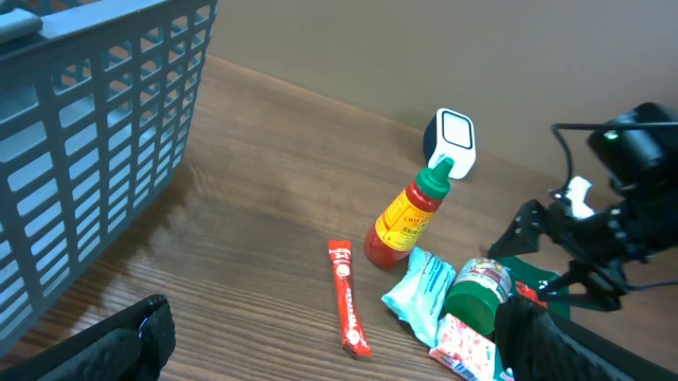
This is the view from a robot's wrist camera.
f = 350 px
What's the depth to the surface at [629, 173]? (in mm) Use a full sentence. The camera is separated from the surface at [629, 173] by 331 millimetres.
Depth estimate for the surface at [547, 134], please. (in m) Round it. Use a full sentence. The camera is separated from the surface at [547, 134] by 0.82 metres.
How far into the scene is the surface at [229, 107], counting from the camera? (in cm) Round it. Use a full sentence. Measured from the camera, the surface at [229, 107] is 62 centimetres away.
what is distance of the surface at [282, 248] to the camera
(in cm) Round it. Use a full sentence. The surface at [282, 248] has a depth from the camera of 45 centimetres.
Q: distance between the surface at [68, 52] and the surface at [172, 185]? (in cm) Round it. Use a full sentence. The actual distance between the surface at [68, 52] and the surface at [172, 185] is close to 32 centimetres.
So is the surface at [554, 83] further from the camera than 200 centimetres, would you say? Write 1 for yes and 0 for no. 0
